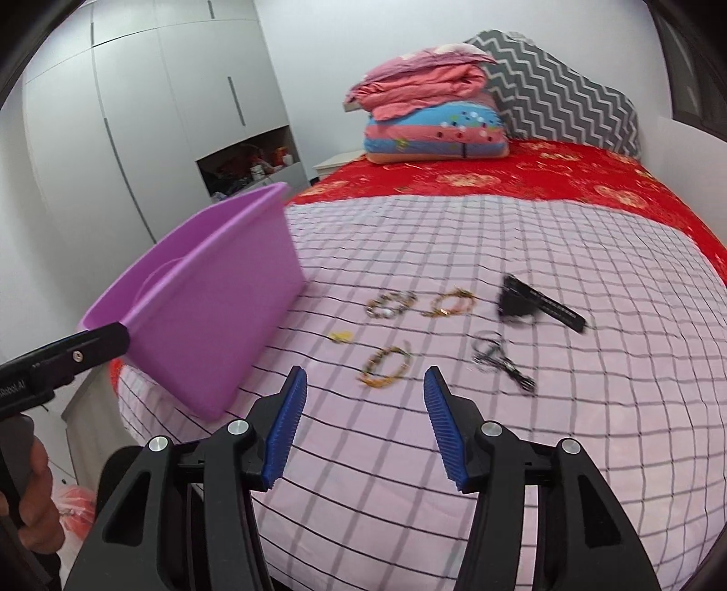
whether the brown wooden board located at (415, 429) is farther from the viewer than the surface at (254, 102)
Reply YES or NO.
Not in this picture.
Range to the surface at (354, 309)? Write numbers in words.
Four hundred twenty-seven millimetres.
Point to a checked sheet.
(545, 432)
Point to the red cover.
(522, 177)
